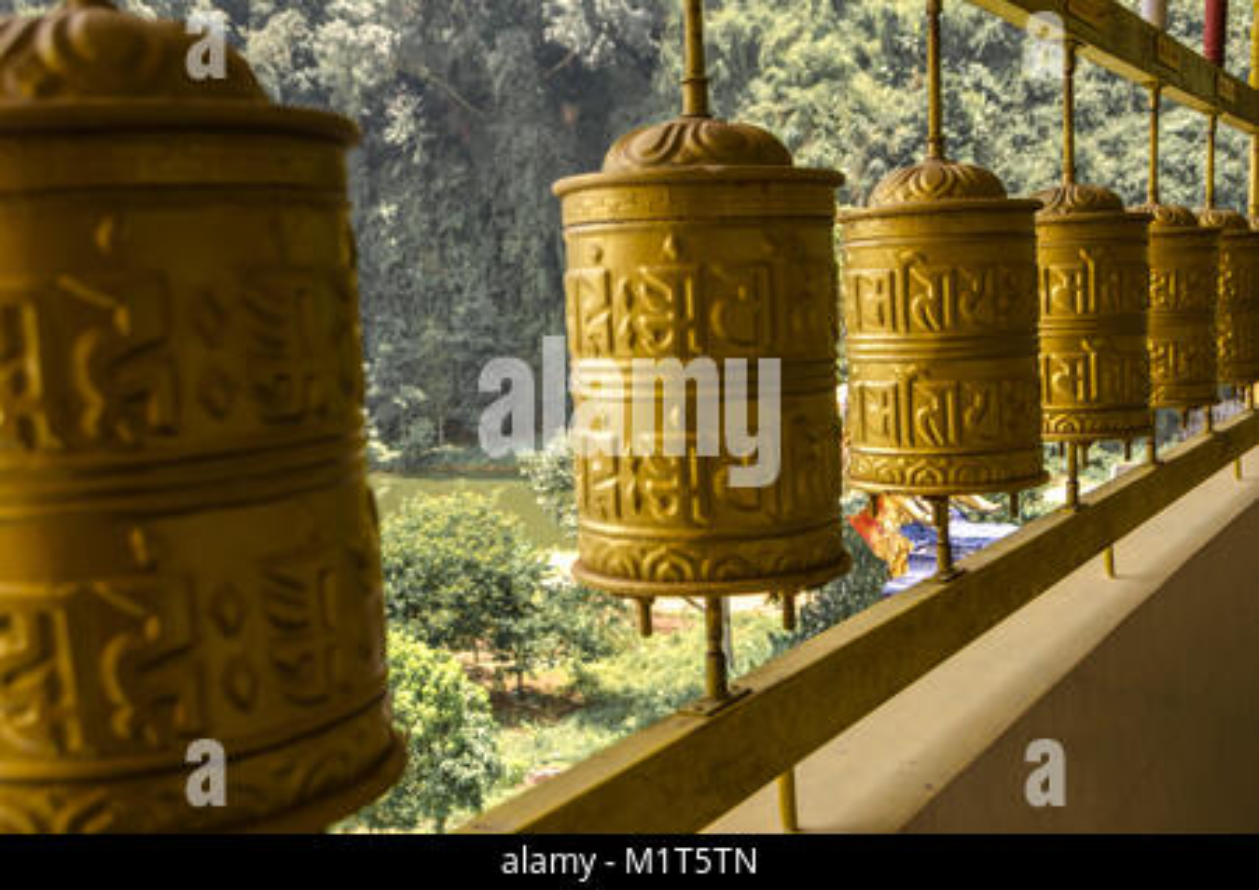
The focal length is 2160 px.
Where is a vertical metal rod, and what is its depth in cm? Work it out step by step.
Location: (1070, 110)
Edges: (1067, 183), (1070, 40)
Apparent size = √((1070 − 1067)² + (183 − 40)²) = 143 px
Real size ≈ 21.8 cm
Distance = focal length × real size / apparent size = 2160 × 21.8 / 143 = 329.3 cm
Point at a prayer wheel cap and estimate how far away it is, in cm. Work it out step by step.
Location: (698, 146)
Edges: (608, 152), (784, 146)
Apparent size = √((784 − 608)² + (152 − 146)²) = 176 px
Real size ≈ 16.5 cm
Distance = focal length × real size / apparent size = 2160 × 16.5 / 176 = 202.5 cm
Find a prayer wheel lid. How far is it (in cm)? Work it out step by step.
Location: (698, 158)
Edges: (555, 186), (843, 174)
Apparent size = √((843 − 555)² + (186 − 174)²) = 288 px
Real size ≈ 27.0 cm
Distance = focal length × real size / apparent size = 2160 × 27.0 / 288 = 202.5 cm
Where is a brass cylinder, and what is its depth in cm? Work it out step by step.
Location: (714, 303)
Edges: (698, 118), (714, 594)
Apparent size = √((714 − 698)² + (594 − 118)²) = 476 px
Real size ≈ 44.8 cm
Distance = focal length × real size / apparent size = 2160 × 44.8 / 476 = 203.3 cm
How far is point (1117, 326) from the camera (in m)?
3.30
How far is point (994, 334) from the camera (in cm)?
266.1
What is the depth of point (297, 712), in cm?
154.2
